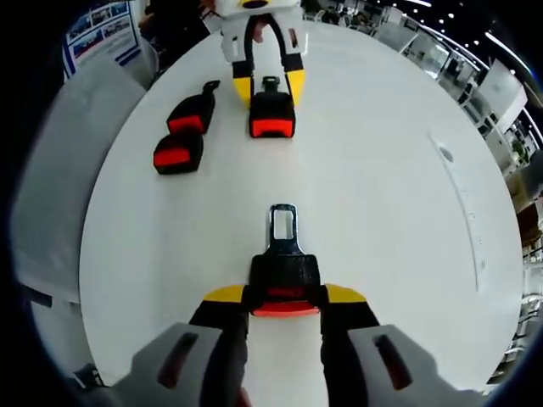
Q1. Depth to the spot at pixel (x=309, y=341), please.
A1. 11.6 centimetres

Q2. The spot at pixel (x=359, y=158) to the spot at pixel (x=261, y=169), how far?
A2. 11.5 centimetres

Q3. Measure how much further back the spot at pixel (x=220, y=140) is relative to the spot at pixel (x=301, y=268).
A3. 7.5 centimetres

Q4. The spot at pixel (x=209, y=275) — depth?
A4. 13.6 centimetres

